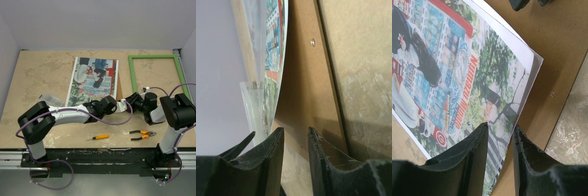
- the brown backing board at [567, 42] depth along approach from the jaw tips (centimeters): 4.8
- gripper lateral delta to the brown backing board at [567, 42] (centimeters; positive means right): 5.5
